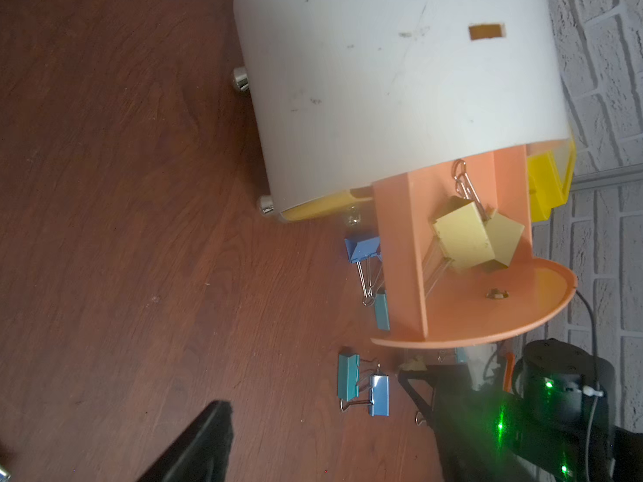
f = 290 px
I'd like to know how much farther point (389, 422) is than point (288, 238) from where the camera is. Report lengths in meters. -> 0.084 meters
Figure out whether point (312, 329) or point (82, 285) is nearer the camera. -> Point (82, 285)
nearer the camera? point (216, 181) or point (109, 184) -> Point (109, 184)
